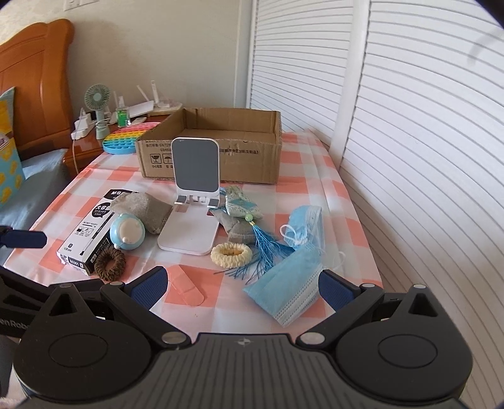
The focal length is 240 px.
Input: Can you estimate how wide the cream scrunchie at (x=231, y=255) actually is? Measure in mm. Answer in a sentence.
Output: The cream scrunchie at (x=231, y=255) measures 49 millimetres across.
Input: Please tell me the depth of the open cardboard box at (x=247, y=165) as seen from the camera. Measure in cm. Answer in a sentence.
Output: In this image, the depth of the open cardboard box at (x=247, y=165) is roughly 37.7 centimetres.
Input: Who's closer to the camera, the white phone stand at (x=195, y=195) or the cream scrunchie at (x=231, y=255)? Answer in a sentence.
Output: Looking at the white phone stand at (x=195, y=195) and the cream scrunchie at (x=231, y=255), what sits nearer the lens is the cream scrunchie.
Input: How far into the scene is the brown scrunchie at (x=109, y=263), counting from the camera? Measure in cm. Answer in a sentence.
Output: The camera is separated from the brown scrunchie at (x=109, y=263) by 26.0 centimetres.
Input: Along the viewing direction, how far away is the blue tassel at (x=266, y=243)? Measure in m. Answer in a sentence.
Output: Measured from the camera, the blue tassel at (x=266, y=243) is 0.283 metres away.
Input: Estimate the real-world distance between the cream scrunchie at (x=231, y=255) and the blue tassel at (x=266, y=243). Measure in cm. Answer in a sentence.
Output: Between the cream scrunchie at (x=231, y=255) and the blue tassel at (x=266, y=243), the distance is 4.5 centimetres.
